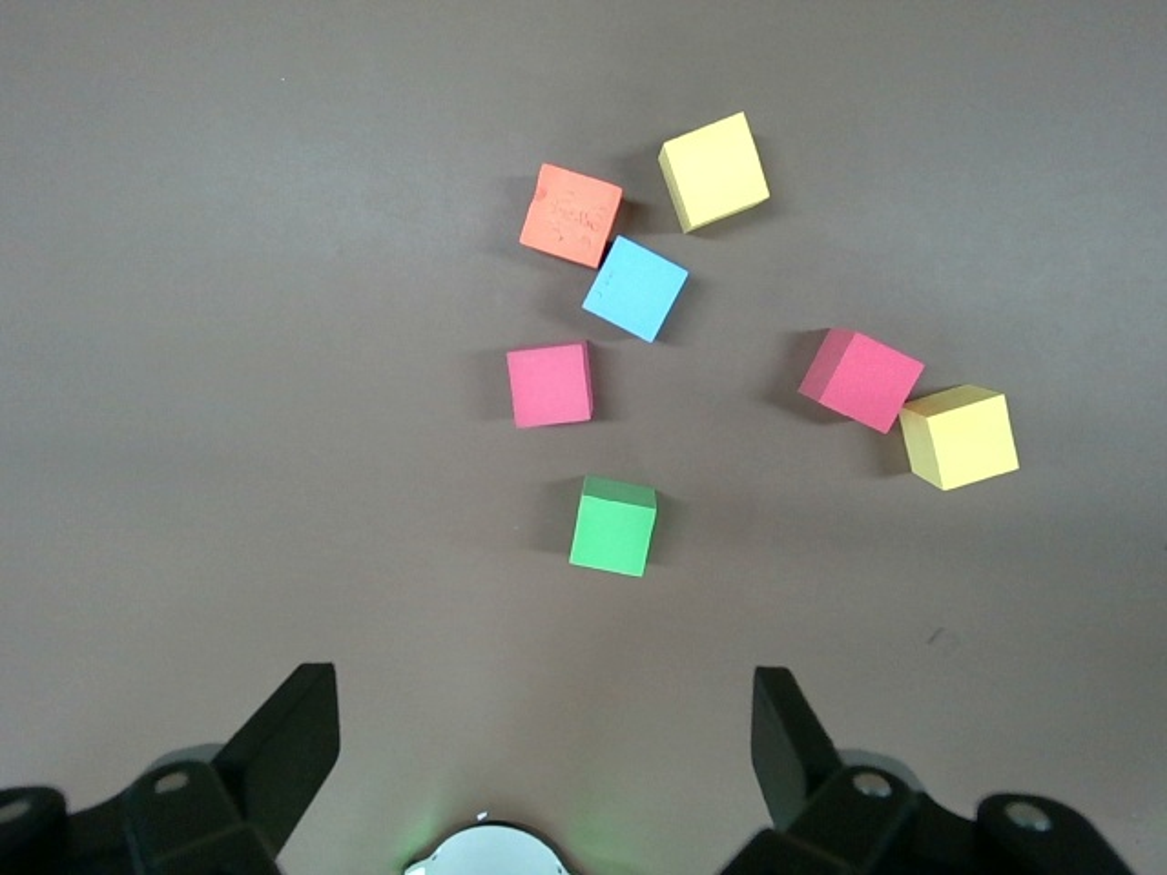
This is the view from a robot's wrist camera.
The orange block @ 569,223 is approximately 62 millimeters in width.
A grasp on the pink-red block @ 861,378 requires a jaw opening of about 77 millimeters.
Edge to edge, the light blue block @ 639,283 spans 59 millimeters.
The camera is separated from the pink-red block @ 861,378 by 541 millimeters.
